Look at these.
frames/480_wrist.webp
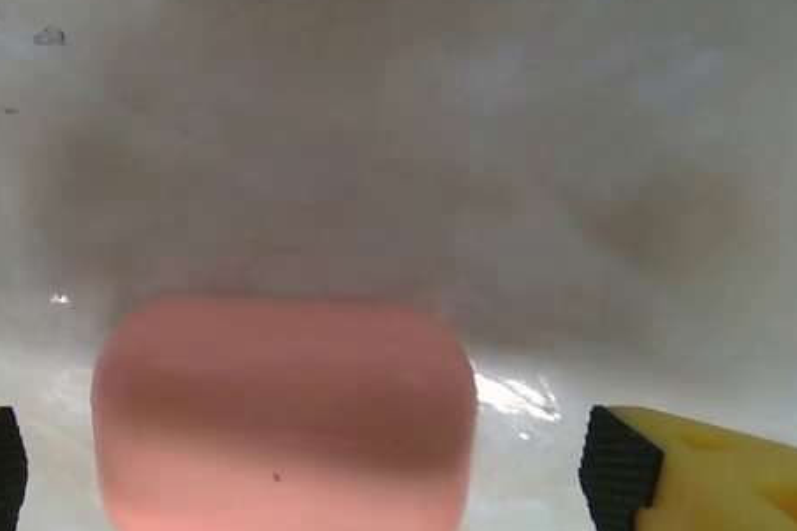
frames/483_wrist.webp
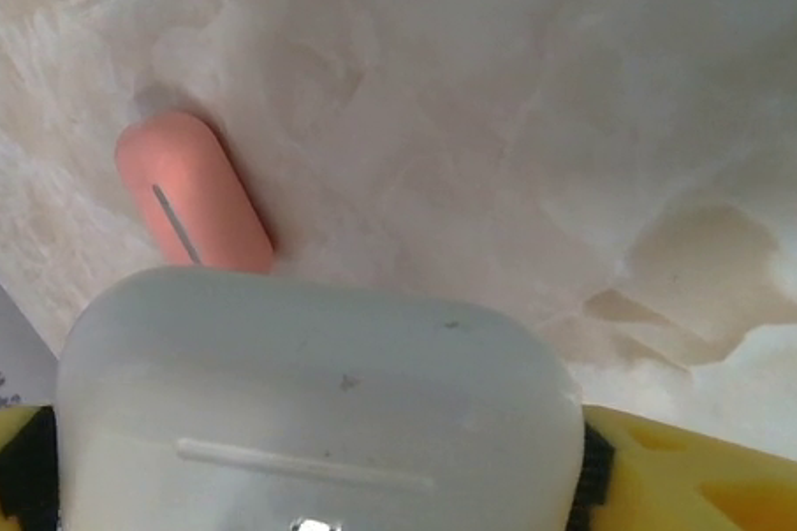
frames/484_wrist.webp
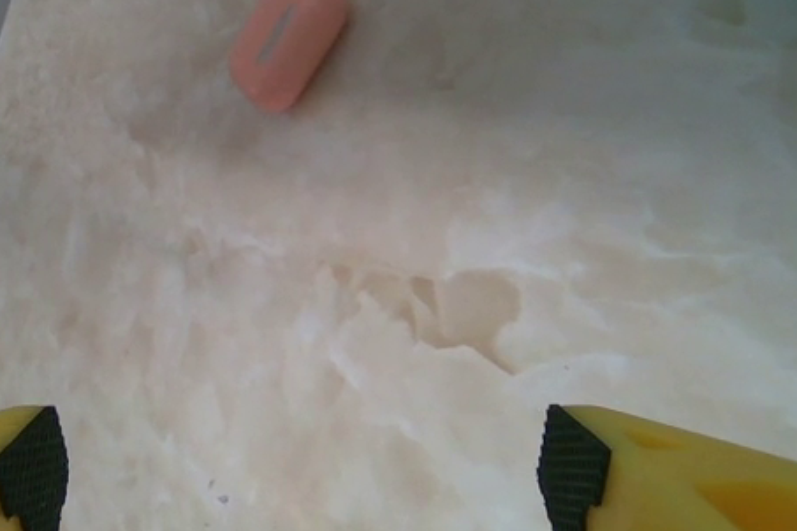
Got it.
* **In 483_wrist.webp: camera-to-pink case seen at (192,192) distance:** 8 inches
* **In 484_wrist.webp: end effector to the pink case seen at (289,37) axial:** 8 inches
